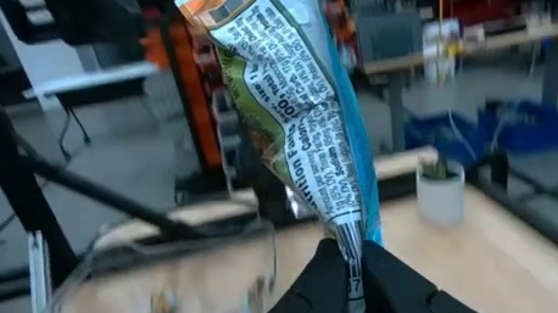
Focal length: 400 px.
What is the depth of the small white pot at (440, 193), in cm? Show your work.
Actual size ≈ 7.1 cm
Edge pixels: (417, 194), (463, 194)
Size in pixels = 463 - 417 = 46 px
Distance from the camera = focal length · actual size / size in pixels = 400 · 7.1 / 46 = 61.7 cm
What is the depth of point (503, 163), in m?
0.743
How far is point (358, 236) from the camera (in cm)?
9.4
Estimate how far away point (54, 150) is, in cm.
384.9
